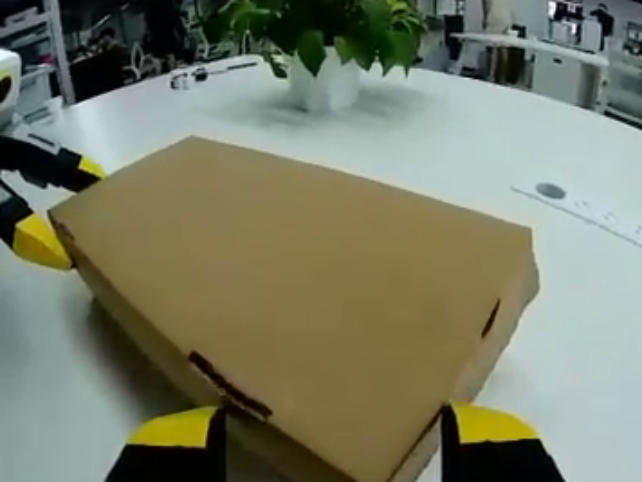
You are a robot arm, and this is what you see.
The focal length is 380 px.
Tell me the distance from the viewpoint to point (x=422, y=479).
16.1 cm

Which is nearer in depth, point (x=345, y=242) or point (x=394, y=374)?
Point (x=394, y=374)

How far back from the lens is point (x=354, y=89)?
70.0 cm

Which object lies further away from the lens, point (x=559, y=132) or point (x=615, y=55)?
Point (x=615, y=55)

